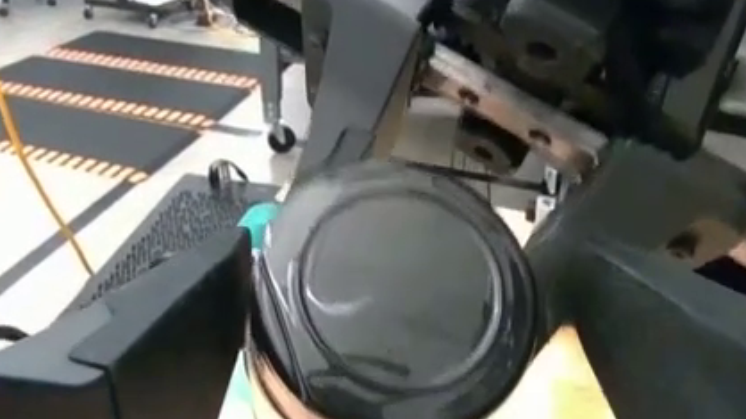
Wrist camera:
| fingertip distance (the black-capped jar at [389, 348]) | 2.8 centimetres |
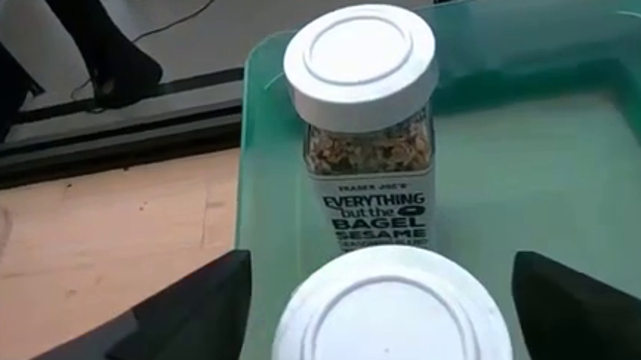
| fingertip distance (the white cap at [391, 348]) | 2.3 centimetres |
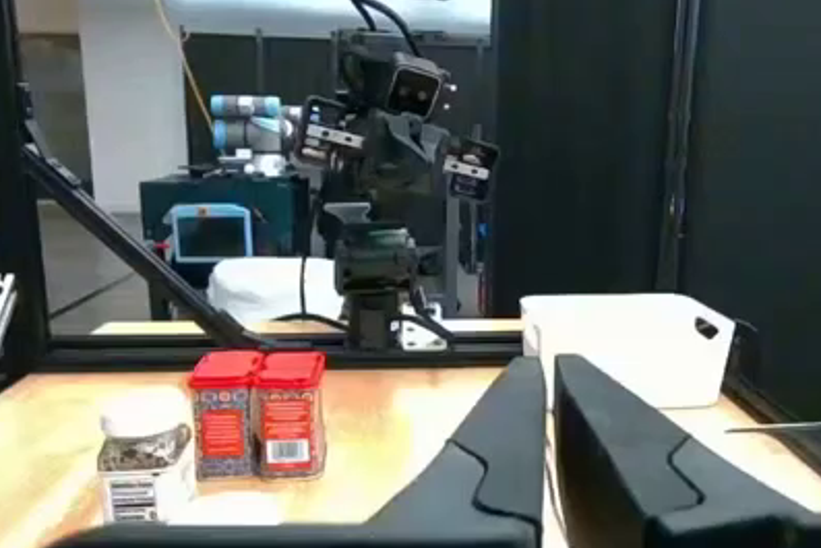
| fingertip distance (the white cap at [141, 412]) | 33.7 centimetres |
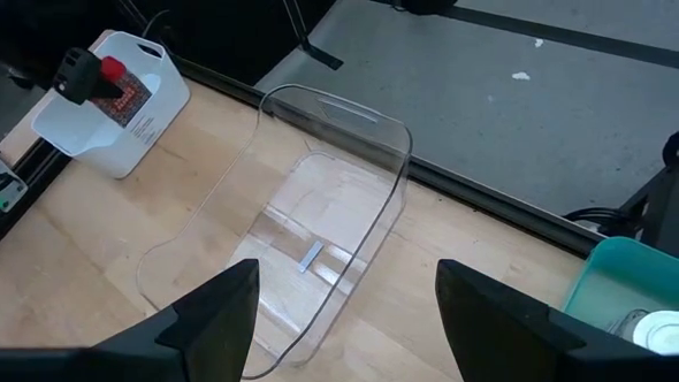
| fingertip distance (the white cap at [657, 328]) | 23.1 centimetres |
